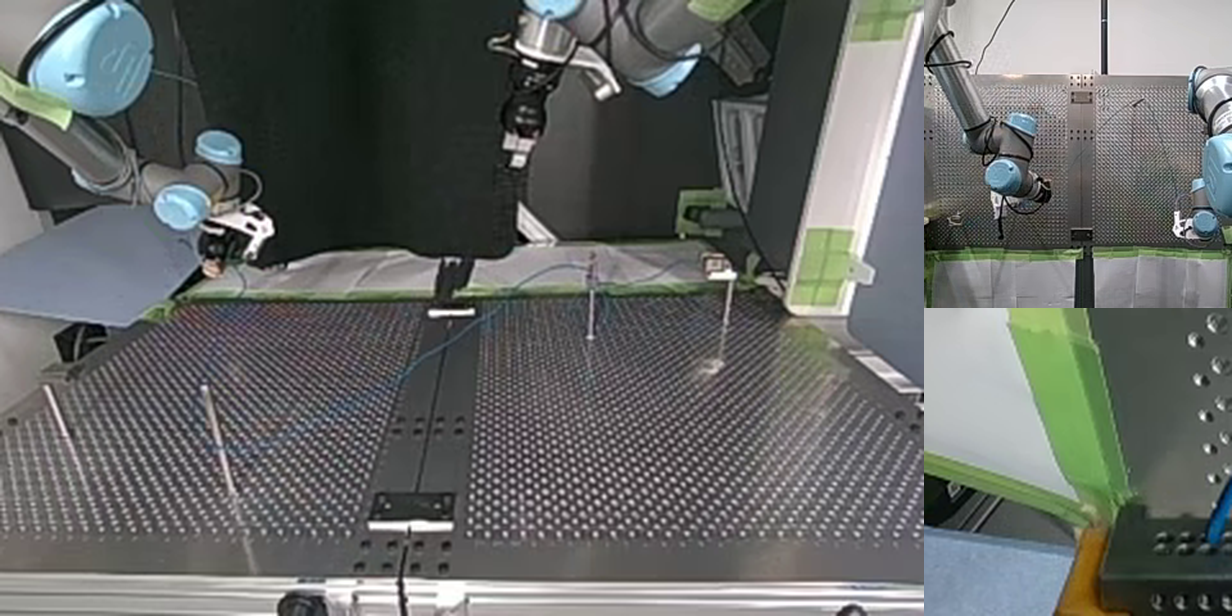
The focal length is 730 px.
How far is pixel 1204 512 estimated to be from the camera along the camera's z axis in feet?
1.190

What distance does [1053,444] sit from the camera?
0.389 metres

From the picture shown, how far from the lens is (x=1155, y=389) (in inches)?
12.33

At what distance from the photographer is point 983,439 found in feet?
1.404

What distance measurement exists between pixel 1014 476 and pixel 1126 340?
16.3 cm

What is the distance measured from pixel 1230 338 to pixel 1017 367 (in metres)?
0.122

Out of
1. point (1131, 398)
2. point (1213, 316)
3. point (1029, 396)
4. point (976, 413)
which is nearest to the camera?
point (1213, 316)

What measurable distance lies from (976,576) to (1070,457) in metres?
0.126

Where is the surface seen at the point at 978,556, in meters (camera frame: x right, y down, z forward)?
(-0.058, 0.057, 0.460)

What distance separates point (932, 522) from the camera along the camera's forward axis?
38.98 inches

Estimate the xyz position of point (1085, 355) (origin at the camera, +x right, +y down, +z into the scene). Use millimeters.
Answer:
(3, -46, 322)

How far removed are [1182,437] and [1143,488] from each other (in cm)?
5.4

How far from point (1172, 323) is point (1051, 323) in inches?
2.41

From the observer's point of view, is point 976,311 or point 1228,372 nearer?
point 1228,372

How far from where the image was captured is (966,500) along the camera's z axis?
1.024m

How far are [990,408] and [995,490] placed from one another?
8.9 centimetres

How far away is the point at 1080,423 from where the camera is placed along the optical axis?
0.362 m

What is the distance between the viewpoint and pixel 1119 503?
0.394 meters

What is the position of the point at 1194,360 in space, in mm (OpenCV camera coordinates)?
(46, -41, 288)

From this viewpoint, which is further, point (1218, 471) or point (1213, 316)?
point (1218, 471)

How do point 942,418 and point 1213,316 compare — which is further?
point 942,418

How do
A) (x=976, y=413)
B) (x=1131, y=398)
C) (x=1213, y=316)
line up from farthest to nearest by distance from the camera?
(x=976, y=413) → (x=1131, y=398) → (x=1213, y=316)

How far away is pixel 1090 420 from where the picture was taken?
0.355 metres
